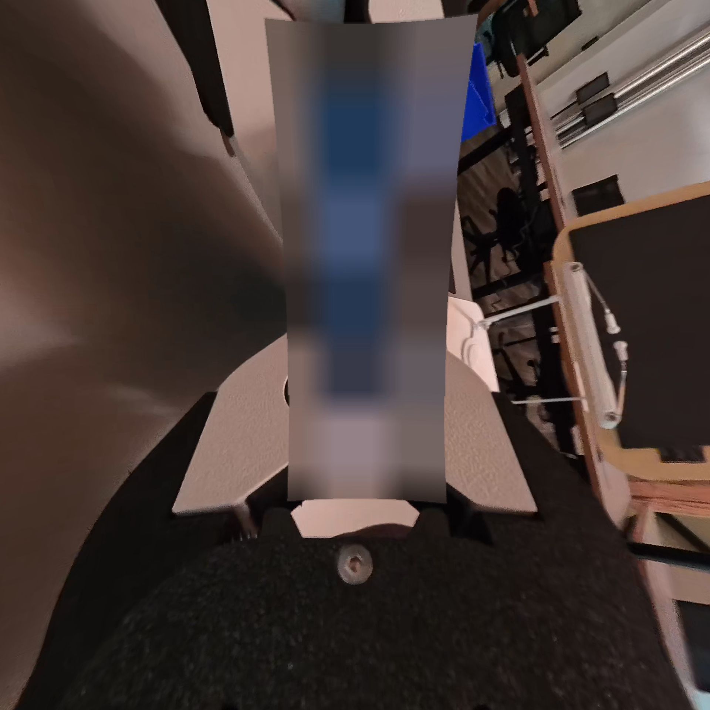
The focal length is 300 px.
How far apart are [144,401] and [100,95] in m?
0.205

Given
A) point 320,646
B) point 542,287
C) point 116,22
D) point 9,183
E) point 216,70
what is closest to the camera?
point 320,646

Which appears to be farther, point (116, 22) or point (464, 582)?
point (116, 22)

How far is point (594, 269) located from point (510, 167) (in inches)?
205.74

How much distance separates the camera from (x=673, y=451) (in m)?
0.343

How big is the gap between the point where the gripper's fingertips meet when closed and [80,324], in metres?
0.157

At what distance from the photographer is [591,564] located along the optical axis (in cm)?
5.3

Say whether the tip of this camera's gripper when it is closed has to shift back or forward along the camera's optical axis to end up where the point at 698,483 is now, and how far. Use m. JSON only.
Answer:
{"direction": "forward", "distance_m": 1.579}

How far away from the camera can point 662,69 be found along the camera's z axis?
3.440 m

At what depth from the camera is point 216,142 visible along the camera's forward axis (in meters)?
0.253

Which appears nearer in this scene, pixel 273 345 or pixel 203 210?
pixel 273 345

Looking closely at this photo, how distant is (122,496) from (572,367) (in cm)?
162.2

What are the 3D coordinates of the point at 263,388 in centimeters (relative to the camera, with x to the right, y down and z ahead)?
(-2.9, 1.0, 9.4)

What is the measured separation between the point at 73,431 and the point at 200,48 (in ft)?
0.594

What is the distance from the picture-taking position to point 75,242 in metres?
0.173

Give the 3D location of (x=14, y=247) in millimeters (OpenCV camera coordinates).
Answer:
(-178, -56, 156)

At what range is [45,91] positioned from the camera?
0.178 meters

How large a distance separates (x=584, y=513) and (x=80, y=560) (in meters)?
0.096

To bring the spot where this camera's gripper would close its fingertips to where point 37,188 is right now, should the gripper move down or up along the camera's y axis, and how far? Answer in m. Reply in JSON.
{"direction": "up", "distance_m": 0.085}

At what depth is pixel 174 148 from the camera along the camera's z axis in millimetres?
226

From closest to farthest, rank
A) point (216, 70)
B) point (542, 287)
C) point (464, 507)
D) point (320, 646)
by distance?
1. point (320, 646)
2. point (464, 507)
3. point (216, 70)
4. point (542, 287)

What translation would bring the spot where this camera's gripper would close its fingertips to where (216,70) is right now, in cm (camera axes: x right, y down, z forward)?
(-4.6, -8.5, -4.6)

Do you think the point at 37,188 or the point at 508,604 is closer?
the point at 508,604

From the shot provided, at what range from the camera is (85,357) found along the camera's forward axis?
167 millimetres

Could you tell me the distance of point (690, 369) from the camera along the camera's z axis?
1.127 feet

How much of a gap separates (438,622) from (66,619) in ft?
0.188

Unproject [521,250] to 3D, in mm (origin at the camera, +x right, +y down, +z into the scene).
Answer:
(955, -599, 1703)
